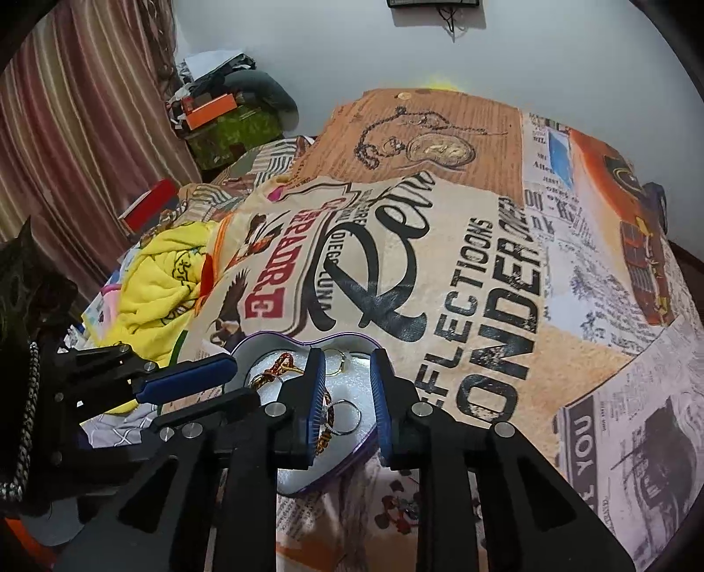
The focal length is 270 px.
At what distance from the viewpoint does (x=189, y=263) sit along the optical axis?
0.417m

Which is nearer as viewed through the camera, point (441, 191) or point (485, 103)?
point (441, 191)

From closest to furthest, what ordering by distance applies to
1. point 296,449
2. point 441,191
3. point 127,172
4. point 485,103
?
point 296,449
point 441,191
point 485,103
point 127,172

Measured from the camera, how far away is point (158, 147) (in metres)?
1.247

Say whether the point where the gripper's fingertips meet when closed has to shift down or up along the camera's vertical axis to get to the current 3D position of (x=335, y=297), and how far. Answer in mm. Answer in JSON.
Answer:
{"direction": "up", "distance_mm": 32}

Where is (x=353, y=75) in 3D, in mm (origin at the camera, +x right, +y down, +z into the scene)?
(53, -1115, 1074)

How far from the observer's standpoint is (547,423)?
121mm

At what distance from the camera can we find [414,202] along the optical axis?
26.1 cm

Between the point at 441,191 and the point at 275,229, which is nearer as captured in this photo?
the point at 441,191

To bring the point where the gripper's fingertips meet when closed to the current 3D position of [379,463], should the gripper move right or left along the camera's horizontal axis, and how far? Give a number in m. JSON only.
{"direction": "right", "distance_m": 0.020}

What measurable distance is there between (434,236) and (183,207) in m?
0.887

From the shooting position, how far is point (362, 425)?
0.131m

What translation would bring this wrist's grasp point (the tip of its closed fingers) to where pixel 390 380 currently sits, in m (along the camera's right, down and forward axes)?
(0.016, -0.004, -0.034)

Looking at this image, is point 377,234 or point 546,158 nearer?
point 377,234

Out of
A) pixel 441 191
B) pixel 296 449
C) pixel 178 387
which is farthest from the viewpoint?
pixel 441 191

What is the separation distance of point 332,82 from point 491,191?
1309mm

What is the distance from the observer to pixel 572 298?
0.157 m

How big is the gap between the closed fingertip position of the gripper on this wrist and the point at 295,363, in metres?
0.043

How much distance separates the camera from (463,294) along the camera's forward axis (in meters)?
0.179

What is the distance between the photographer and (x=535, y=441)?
0.391ft

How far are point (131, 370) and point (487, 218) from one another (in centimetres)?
30.5

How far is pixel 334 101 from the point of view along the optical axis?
4.093ft

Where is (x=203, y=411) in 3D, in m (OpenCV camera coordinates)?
(-0.061, 0.052, 0.099)

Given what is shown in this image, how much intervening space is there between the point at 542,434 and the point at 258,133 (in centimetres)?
171.5

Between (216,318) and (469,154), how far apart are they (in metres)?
0.471

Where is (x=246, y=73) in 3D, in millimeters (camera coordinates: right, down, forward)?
(-532, -1201, 1065)

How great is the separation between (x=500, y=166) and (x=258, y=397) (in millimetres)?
476
